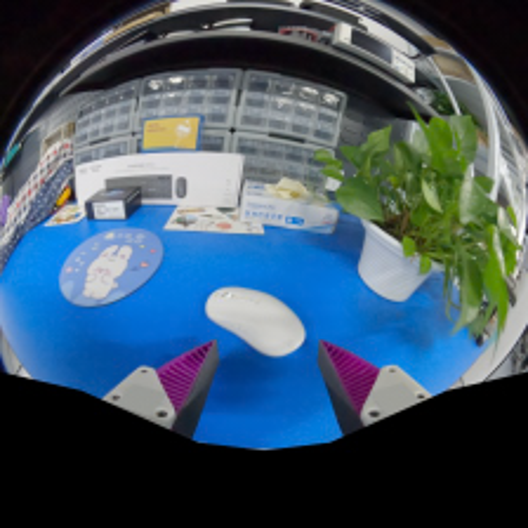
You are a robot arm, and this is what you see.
<question>For the green potted plant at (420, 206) to end up at the white mouse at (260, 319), does it shift right or left?</question>
<answer>left</answer>
<question>If the robot picked up the green potted plant, which way would it have to carry it in the image to reach the white mouse, down or up?</question>
<answer>down</answer>
<question>To bring the green potted plant to the blue table cover at (255, 399), is the motion to the right or to the left in the image?</question>
<answer>left</answer>
<question>Against the green potted plant, is the white box at (258, 203) positioned right or left in this shot?</question>
<answer>left</answer>
<question>Would the white mouse be too wide to fit between fingers spread 10 centimetres apart? Write 1 for yes and 0 for no.</question>
<answer>0</answer>
<question>With the white box at (258, 203) as the fixed target, is the blue table cover at (255, 399) moved down or up in the image?</question>
<answer>up</answer>
<question>Relative to the camera, is the white mouse closer or farther than the white box at (258, 203)?</question>
<answer>closer</answer>
